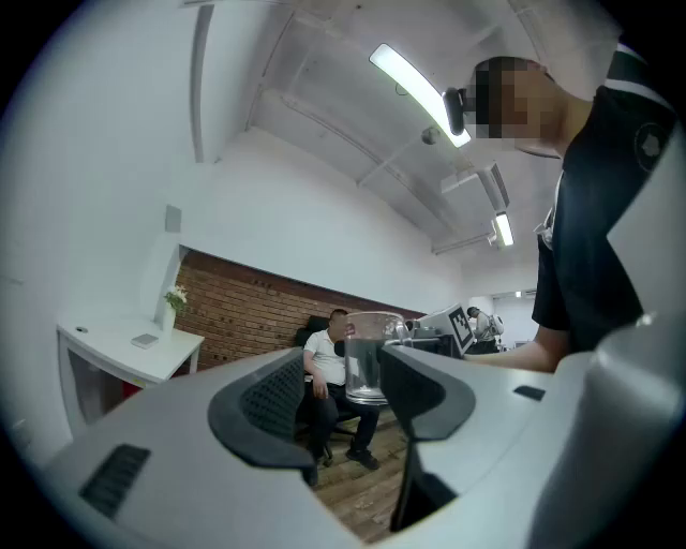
Does the camera see the point at (332, 267) from a shorter distance than the point at (252, 315)? Yes or no?
no
Answer this for the image: the point at (257, 153) closer to the camera than the point at (376, 191)? Yes or no?
yes
distance camera the white ceiling at (321, 141)
(Unit: m)
1.66
